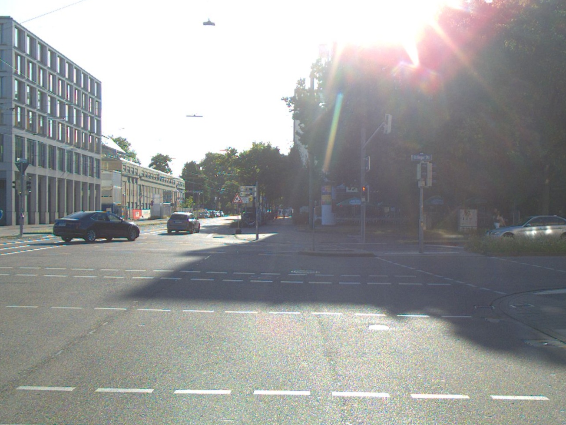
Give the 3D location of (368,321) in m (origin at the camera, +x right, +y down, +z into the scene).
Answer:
(1.28, 1.56, 10.46)

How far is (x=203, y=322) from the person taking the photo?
1013cm

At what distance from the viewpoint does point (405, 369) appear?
7.21 meters

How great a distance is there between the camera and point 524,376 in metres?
6.91

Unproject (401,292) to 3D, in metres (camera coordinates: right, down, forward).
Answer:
(2.46, 1.58, 14.45)

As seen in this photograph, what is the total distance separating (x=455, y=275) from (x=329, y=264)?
4.33m

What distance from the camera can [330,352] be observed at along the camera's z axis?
816 cm

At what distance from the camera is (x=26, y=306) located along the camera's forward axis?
11.6 meters

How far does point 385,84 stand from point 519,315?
40719 millimetres

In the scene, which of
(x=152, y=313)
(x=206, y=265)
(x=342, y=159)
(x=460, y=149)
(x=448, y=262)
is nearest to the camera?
(x=152, y=313)

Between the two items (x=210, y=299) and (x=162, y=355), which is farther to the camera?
(x=210, y=299)

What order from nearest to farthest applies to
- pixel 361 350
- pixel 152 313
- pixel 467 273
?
pixel 361 350
pixel 152 313
pixel 467 273

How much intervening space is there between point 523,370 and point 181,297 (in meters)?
7.21

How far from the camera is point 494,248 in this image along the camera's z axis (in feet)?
79.6

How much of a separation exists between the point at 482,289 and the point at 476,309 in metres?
3.10

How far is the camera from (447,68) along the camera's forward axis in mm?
44330

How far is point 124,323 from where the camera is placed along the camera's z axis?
9.94 metres

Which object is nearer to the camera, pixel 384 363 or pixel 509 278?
pixel 384 363

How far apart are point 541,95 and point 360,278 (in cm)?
2911

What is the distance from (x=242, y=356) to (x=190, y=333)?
1.63 m

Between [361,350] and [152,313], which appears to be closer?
[361,350]

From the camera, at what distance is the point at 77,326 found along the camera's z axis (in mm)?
9627

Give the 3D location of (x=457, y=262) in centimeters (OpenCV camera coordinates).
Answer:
(544, 147, 2164)
